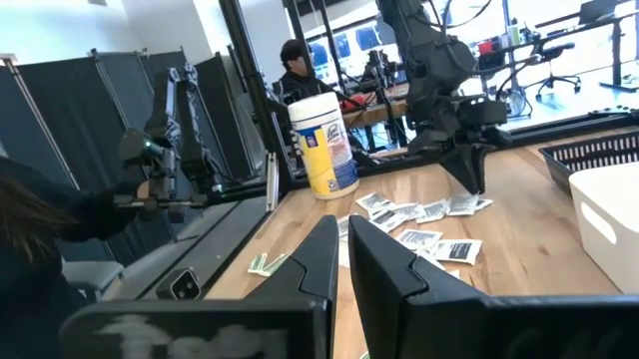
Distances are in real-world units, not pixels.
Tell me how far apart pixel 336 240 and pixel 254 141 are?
3654 mm

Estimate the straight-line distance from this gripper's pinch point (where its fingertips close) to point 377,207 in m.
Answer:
0.492

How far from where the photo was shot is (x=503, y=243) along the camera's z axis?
15.52 inches

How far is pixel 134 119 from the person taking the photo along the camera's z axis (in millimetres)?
3149

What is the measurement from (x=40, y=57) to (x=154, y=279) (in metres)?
2.155

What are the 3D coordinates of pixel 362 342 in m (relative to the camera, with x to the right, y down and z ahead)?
(0.045, 0.163, 0.318)

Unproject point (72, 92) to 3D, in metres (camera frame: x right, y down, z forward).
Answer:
(-2.069, -0.717, 2.719)

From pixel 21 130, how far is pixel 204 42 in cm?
200.6

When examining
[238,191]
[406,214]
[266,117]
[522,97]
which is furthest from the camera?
[522,97]

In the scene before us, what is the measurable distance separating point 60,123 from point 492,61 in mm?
4238

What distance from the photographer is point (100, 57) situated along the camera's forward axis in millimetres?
3018

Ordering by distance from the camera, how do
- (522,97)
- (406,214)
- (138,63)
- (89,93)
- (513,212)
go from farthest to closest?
(522,97) → (138,63) → (89,93) → (406,214) → (513,212)

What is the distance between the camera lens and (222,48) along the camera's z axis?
3787 millimetres

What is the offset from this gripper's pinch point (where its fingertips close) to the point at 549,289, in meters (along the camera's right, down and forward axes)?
(0.214, 0.091, 0.202)

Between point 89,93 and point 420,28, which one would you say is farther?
point 89,93

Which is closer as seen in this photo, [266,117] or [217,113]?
[266,117]

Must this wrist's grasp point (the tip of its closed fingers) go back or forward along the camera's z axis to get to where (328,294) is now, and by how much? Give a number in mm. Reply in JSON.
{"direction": "back", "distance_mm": 48}

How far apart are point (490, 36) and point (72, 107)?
4164 mm

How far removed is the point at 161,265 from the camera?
9.003ft

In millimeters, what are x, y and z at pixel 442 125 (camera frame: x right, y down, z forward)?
(196, -81, 506)

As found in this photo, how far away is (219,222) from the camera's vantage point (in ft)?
11.022

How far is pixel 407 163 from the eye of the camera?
0.744m

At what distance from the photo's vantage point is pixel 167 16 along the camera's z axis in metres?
3.654

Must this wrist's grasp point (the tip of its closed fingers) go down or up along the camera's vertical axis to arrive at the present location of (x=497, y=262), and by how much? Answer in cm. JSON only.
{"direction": "down", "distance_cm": 7.9}

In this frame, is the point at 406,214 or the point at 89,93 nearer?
the point at 406,214

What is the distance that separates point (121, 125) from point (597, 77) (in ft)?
16.005

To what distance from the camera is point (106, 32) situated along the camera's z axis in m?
3.369
